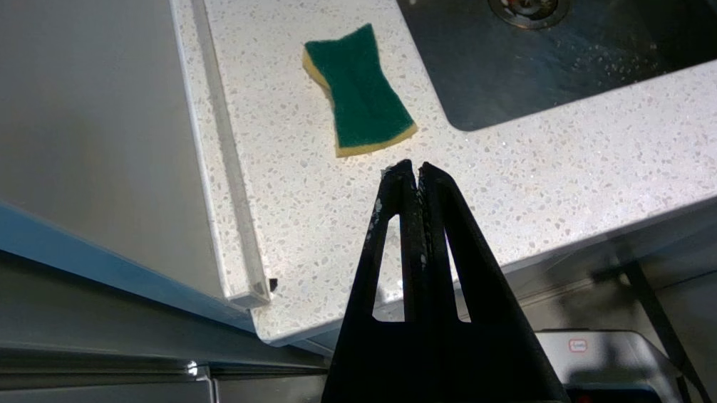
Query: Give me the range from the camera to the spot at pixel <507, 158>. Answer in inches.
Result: 11.9 inches.
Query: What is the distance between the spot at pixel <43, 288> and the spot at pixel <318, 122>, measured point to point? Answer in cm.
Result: 19.9 centimeters.
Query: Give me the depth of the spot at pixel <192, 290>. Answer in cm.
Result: 21.8 centimeters.
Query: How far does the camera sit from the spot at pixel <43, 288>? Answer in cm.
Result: 16.5 centimeters.
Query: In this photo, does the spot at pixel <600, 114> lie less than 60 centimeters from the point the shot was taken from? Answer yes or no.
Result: Yes.
